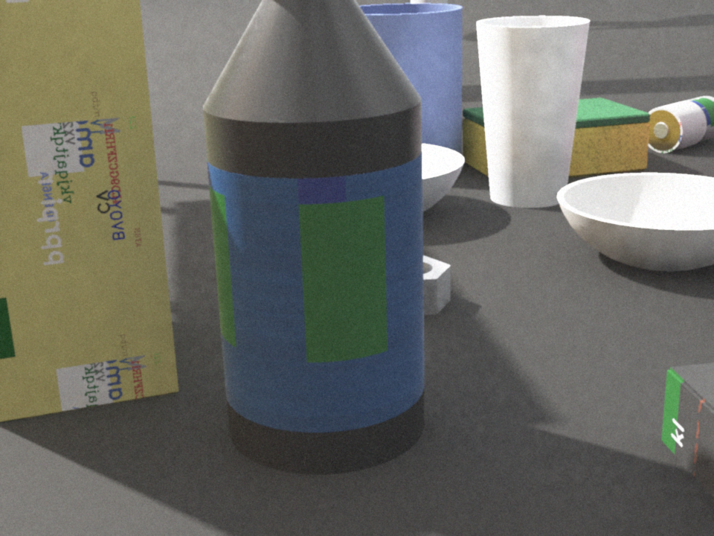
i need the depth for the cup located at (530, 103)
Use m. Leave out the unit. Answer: 0.567
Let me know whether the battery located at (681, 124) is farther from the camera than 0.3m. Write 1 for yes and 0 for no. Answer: 1
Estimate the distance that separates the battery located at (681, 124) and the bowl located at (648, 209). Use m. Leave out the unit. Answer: 0.192
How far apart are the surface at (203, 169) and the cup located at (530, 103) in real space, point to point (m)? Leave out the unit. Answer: 0.257
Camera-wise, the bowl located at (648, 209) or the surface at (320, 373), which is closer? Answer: surface at (320, 373)
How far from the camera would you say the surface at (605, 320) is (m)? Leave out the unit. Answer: 0.425
